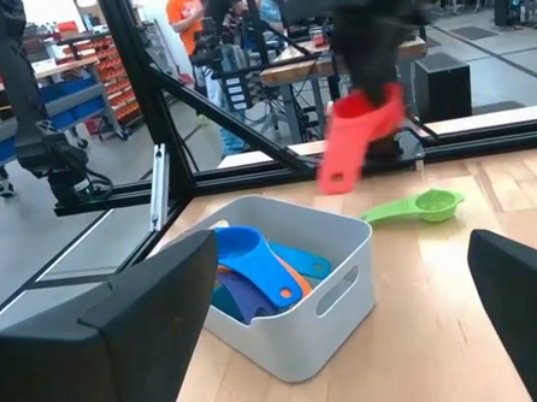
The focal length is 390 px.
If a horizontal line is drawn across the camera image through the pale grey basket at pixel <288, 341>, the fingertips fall above it.
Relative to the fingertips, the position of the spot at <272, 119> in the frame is higher.
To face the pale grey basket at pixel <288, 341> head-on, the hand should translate 2.9 centimeters to the left and 15.8 centimeters down.
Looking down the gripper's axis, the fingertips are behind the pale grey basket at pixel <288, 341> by 13.7 centimeters.
